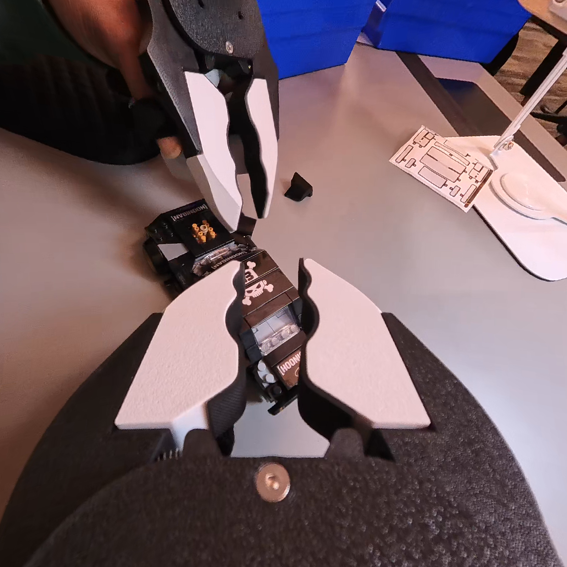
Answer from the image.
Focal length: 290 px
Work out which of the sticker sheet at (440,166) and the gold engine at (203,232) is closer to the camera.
gold engine
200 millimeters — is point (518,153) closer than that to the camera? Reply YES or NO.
NO.
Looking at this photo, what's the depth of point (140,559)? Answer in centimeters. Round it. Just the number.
4
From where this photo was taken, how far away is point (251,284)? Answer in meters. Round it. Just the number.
0.18
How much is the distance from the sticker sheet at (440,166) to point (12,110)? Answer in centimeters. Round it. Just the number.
44
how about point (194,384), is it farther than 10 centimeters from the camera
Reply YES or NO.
NO.
